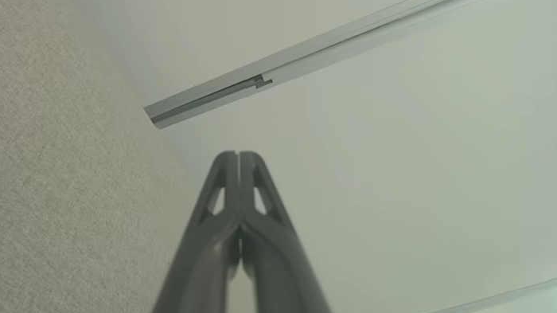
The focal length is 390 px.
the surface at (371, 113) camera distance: 712 mm
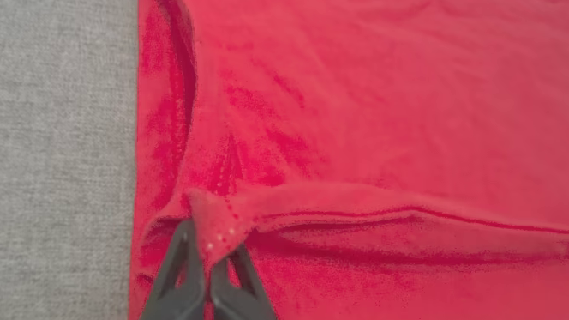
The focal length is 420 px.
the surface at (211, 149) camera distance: 128 mm
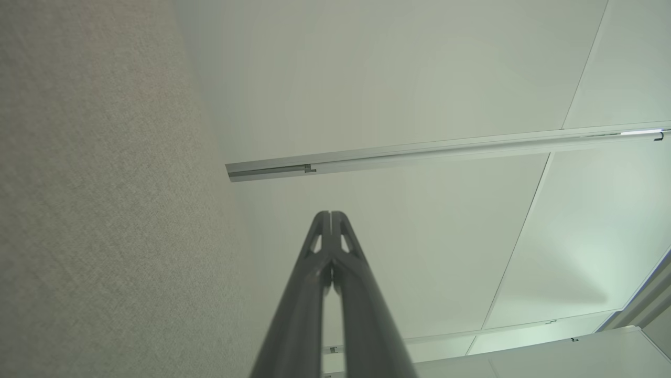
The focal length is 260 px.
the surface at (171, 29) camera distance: 263 mm
